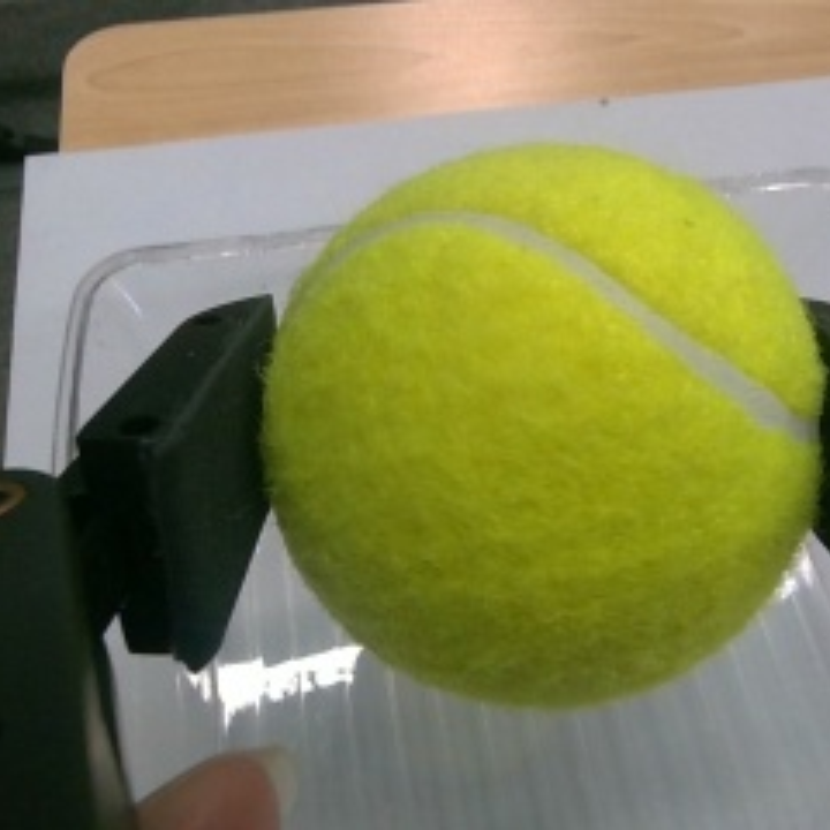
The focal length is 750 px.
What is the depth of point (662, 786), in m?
0.166
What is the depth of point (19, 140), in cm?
111.1
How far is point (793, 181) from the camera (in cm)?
16.0
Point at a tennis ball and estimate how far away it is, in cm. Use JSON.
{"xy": [537, 423], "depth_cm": 7.8}
